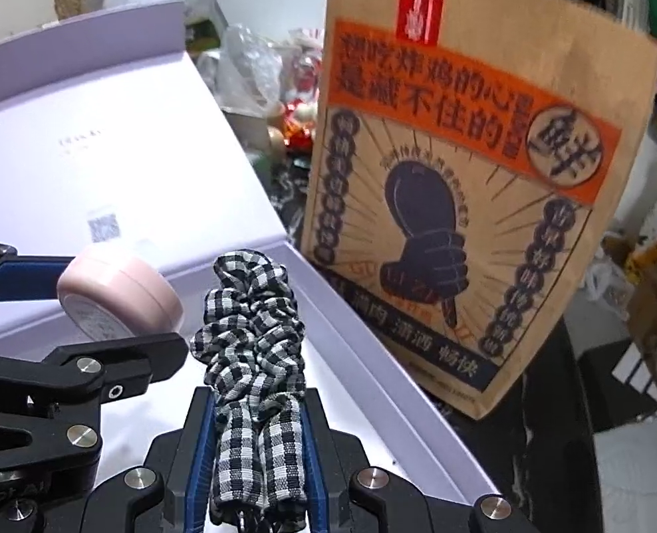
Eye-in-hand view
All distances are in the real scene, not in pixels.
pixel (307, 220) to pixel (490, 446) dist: 18.2 centimetres
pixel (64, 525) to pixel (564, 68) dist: 20.2 centimetres
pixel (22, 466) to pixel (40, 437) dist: 0.9 centimetres
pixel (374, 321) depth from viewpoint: 25.3 centimetres
